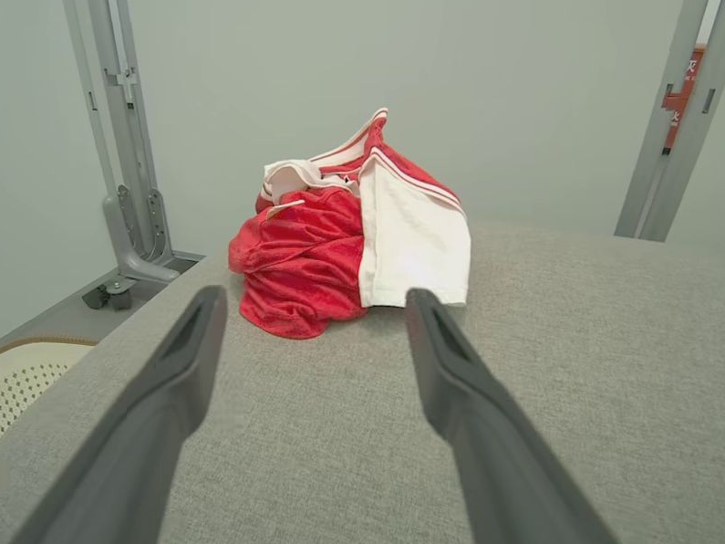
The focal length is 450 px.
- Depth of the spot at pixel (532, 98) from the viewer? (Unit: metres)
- Around 0.773 metres.
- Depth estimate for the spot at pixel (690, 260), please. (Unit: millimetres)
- Around 463 millimetres.
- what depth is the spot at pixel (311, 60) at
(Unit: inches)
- Around 32.7 inches.
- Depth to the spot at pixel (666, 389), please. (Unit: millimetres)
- Around 302 millimetres.
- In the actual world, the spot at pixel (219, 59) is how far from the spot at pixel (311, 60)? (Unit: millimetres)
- Around 200 millimetres.
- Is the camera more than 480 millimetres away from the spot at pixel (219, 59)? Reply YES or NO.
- YES.
